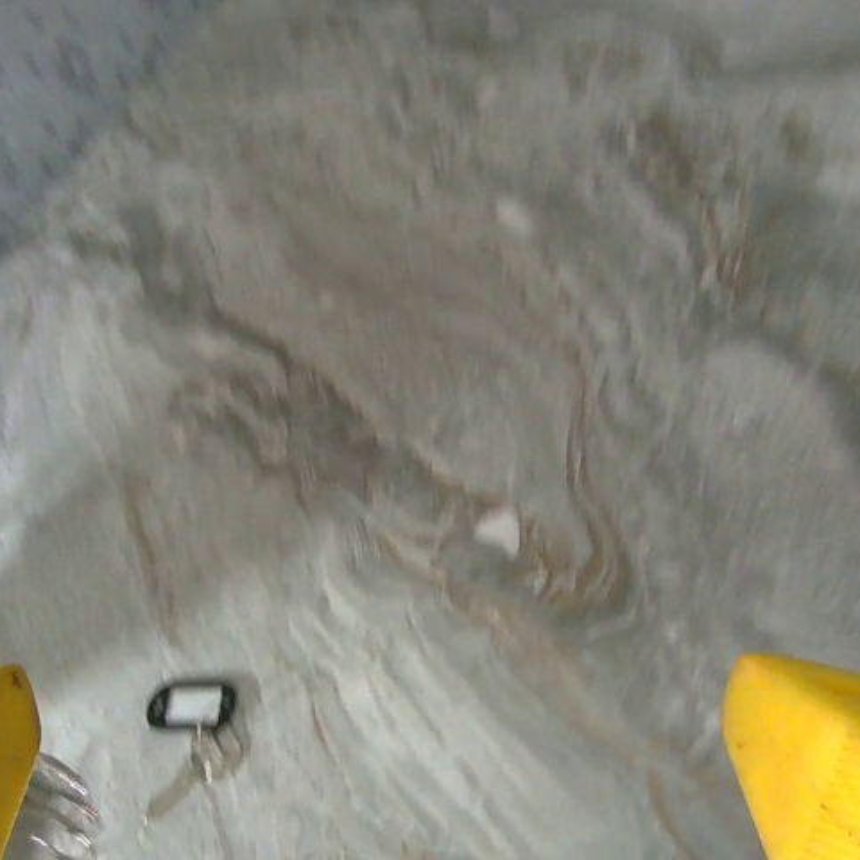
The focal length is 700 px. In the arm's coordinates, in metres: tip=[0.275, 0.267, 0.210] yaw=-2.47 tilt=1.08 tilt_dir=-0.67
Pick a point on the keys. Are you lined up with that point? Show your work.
Keys: pixel (194, 717)
Spot straight below the gripper: (599, 814)
Gap right in the image ~ -0.170 m
Gap up in the image ~ 0.046 m
Image right, in the arm's axes = (cos(yaw), sin(yaw)) = (cos(-2.47), sin(-2.47)) = (-0.783, -0.622)
Image up, in the arm's axes = (-sin(yaw), cos(yaw)) = (0.622, -0.783)
Move = gap right * image right + gap up * image up = -0.170 * (-0.783, -0.622) + 0.046 * (0.622, -0.783) = (0.162, 0.070) m
Goal = tip + move = (0.275, 0.267) + (0.162, 0.070) = (0.437, 0.337) m
Length of the move = sqrt(0.162**2 + 0.070**2) = 0.176 m
Lined up (within 0.02 m)? 0.176 >= 0.02, so no
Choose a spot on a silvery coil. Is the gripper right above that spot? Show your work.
Silvery coil: pixel (60, 816)
Spot straight below the gripper: (599, 814)
Gap right in the image ~ -0.241 m
Gap up in the image ~ 0.010 m
Image right, in the arm's axes = (cos(yaw), sin(yaw)) = (cos(-2.47), sin(-2.47)) = (-0.783, -0.622)
Image up, in the arm's axes = (-sin(yaw), cos(yaw)) = (0.622, -0.783)
Move = gap right * image right + gap up * image up = -0.241 * (-0.783, -0.622) + 0.010 * (0.622, -0.783) = (0.195, 0.142) m
Goal = tip + move = (0.275, 0.267) + (0.195, 0.142) = (0.470, 0.409) m
Length of the move = sqrt(0.195**2 + 0.142**2) = 0.241 m
Lined up (within 0.02 m)? 0.241 >= 0.02, so no
